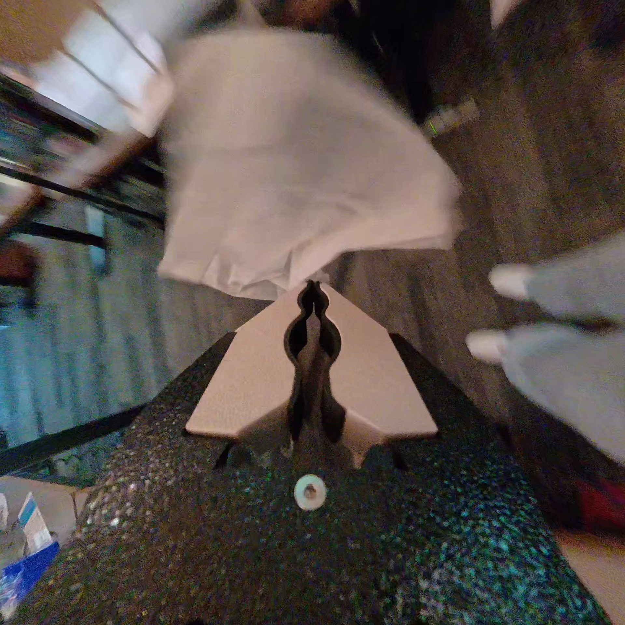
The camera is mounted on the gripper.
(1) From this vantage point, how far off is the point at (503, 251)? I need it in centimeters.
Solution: The camera is 97.1cm from the point at (503, 251).
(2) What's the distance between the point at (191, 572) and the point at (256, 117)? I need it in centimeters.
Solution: About 71.3cm apart.
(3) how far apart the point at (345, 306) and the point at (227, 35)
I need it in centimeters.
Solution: That's roughly 78.7cm.
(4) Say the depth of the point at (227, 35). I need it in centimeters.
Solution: Close to 57.5cm.
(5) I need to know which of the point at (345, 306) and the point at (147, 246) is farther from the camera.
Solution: The point at (147, 246), by depth.
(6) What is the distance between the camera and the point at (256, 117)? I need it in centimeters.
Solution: Depth: 57.1cm.
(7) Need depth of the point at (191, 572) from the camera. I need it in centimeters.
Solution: I'd estimate 4.1cm.
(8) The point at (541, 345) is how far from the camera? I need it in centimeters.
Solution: 57.0cm from the camera.
